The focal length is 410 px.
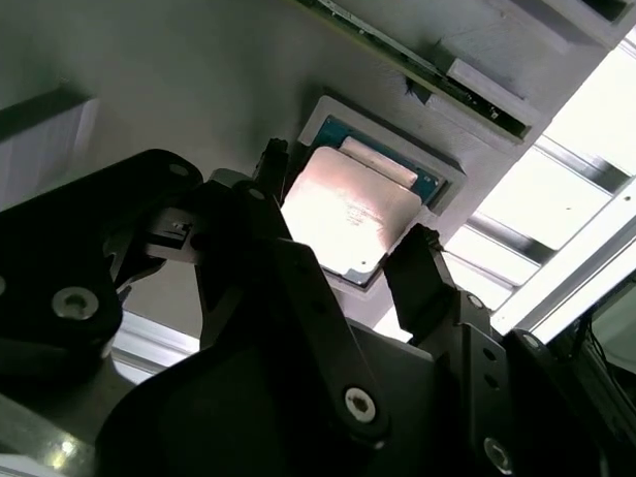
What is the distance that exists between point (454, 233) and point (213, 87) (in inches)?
4.31

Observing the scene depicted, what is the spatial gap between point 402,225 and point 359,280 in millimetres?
31

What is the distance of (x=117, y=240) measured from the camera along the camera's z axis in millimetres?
86

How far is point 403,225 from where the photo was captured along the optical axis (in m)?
0.147

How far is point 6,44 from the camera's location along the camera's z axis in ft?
0.437

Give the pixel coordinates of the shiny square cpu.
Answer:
[348,219]

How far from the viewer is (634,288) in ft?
3.422

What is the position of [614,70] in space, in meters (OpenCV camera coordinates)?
(0.101, -0.057, 0.137)

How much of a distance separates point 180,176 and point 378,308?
117mm

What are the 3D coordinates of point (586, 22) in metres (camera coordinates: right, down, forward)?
(0.069, -0.056, 0.104)

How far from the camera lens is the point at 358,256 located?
0.511 ft

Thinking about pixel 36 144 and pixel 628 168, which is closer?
pixel 36 144

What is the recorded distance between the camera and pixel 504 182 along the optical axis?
16.0cm

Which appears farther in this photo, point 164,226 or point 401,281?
point 401,281

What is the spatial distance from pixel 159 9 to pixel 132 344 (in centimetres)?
16.5

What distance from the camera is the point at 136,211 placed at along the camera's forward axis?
0.087m

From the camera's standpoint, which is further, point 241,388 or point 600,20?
point 600,20

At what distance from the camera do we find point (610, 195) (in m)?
0.162
